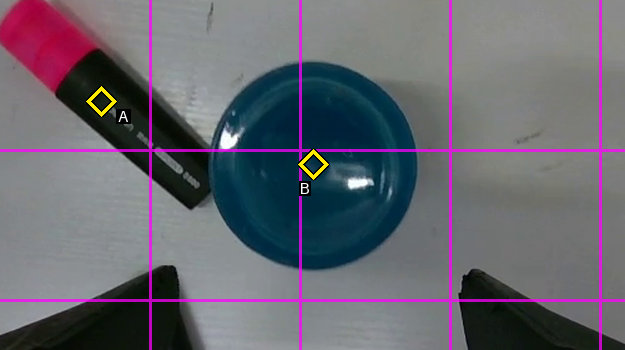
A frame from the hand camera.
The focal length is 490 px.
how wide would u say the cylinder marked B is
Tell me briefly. The cylinder marked B: about 0.063 m.
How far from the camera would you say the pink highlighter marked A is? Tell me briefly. The pink highlighter marked A sits about 0.197 m away.
